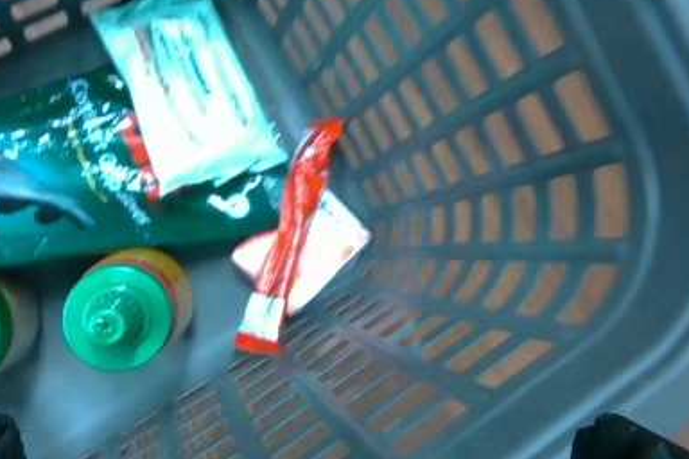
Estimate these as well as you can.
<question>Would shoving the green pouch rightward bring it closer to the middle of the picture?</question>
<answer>yes</answer>
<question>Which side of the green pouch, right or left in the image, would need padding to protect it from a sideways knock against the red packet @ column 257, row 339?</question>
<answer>right</answer>
